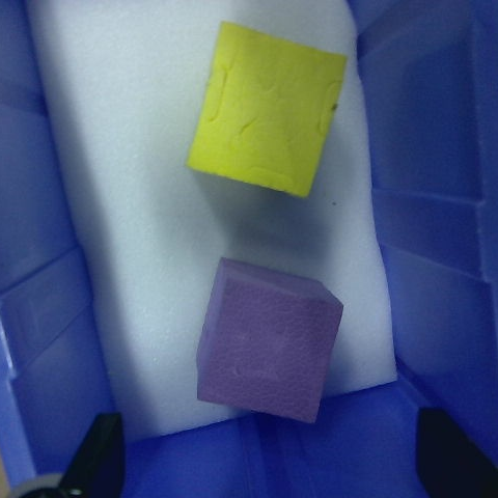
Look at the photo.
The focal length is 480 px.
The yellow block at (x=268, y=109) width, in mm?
56 mm
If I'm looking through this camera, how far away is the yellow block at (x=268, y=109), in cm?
Estimated at 21.0 cm.
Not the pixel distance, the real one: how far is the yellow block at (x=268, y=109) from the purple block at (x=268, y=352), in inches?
It's about 4.4 in.
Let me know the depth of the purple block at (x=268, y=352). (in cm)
I'd estimate 22.8 cm.
